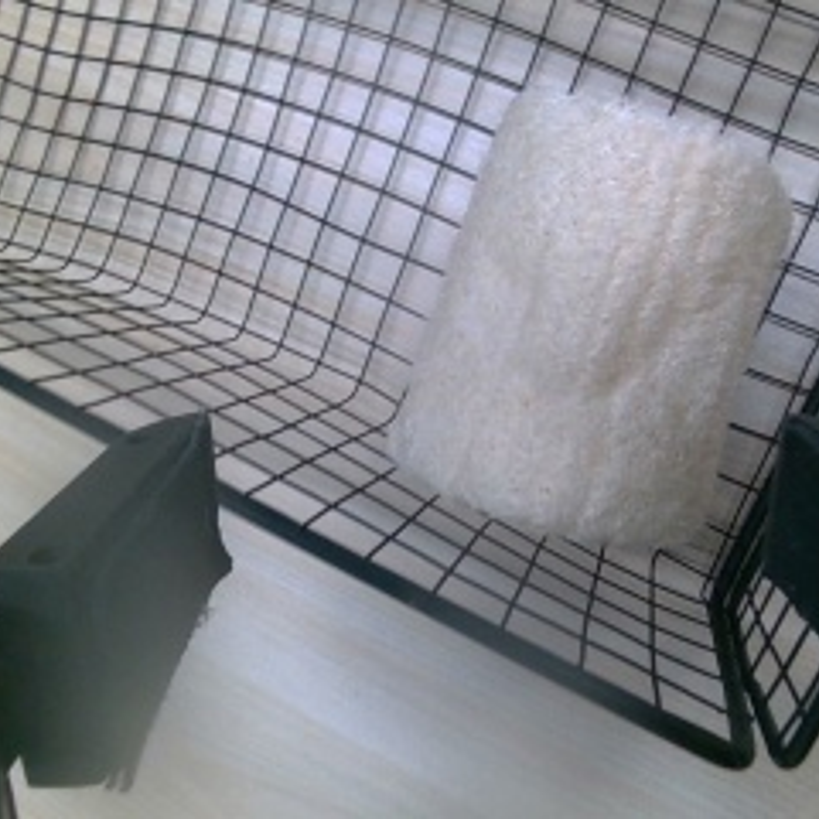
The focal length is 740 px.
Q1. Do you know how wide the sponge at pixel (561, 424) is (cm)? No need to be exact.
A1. approx. 6 centimeters

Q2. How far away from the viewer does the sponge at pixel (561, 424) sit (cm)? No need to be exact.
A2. approx. 13 centimeters

